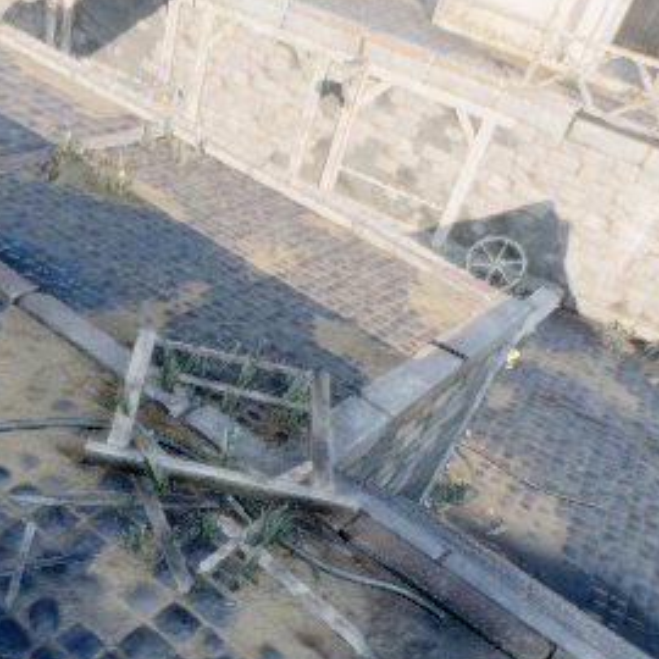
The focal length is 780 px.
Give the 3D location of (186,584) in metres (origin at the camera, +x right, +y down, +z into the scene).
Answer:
(-0.81, 1.45, 4.18)

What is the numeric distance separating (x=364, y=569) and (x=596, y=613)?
251 inches

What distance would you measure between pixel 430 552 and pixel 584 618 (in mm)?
4009

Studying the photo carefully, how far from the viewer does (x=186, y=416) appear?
18.0 ft

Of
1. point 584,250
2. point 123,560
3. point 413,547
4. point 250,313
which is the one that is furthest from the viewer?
point 584,250

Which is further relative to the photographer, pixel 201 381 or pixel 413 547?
pixel 201 381

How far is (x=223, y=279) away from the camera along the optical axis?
749 centimetres

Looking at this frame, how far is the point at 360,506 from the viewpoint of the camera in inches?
207

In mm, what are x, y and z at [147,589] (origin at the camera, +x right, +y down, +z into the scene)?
(-1026, 1467, 4135)

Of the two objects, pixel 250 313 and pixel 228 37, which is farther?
pixel 228 37

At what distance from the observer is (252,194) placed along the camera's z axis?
368 inches

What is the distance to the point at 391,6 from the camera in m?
20.8

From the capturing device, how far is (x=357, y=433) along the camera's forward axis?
19.8 feet

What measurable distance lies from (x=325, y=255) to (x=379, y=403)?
2.53 meters

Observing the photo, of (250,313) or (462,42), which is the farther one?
(462,42)

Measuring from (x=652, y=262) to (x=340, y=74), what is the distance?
274 inches

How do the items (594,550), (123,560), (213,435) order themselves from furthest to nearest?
(594,550) > (213,435) > (123,560)

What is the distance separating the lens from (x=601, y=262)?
670 inches

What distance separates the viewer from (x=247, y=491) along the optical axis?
16.1 feet

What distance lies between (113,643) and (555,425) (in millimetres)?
10858

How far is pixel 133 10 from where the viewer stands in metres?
18.8

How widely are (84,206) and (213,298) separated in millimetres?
1874

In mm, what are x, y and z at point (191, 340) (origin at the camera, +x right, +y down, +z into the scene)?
(-1158, 120, 6474)
